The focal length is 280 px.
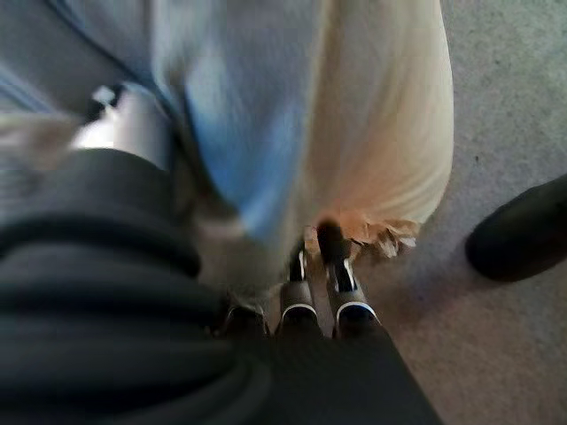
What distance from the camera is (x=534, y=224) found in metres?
0.24

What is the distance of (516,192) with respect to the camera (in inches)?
10.84

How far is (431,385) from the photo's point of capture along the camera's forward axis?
0.30m

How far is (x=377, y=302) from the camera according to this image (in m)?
0.32

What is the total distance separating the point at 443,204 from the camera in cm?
29.8

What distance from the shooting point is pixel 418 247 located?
0.31 metres

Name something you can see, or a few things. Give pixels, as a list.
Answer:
- cushion (355, 115)
